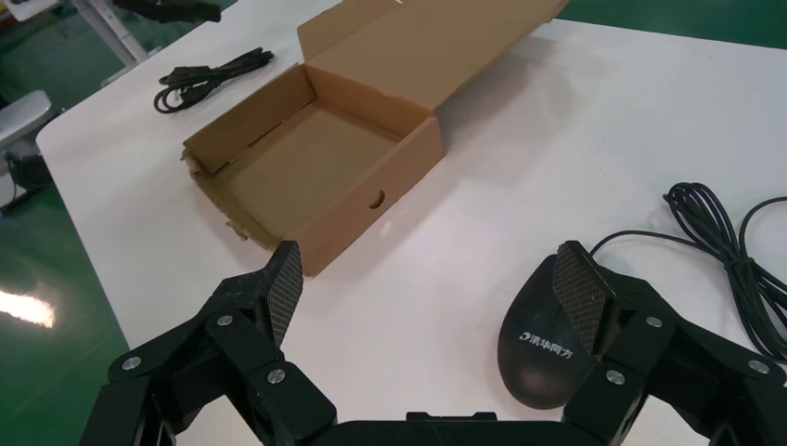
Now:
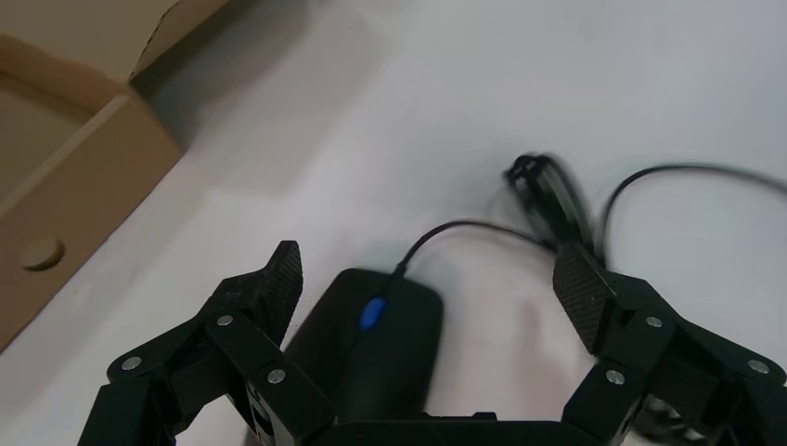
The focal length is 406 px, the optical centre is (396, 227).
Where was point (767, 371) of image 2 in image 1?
on the gripper
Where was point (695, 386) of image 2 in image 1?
on the gripper
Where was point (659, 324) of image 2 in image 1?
on the gripper
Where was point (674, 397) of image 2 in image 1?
on the gripper
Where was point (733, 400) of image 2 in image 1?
on the gripper
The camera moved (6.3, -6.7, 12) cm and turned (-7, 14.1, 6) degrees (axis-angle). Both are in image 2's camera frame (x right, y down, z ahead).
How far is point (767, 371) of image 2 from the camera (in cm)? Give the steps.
Match in image 1: it moves with the camera, so can't triangulate
Depth by eye ≈ 8.2 cm
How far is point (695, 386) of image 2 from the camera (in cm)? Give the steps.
Match in image 1: it moves with the camera, so can't triangulate
Depth by eye ≈ 9.1 cm
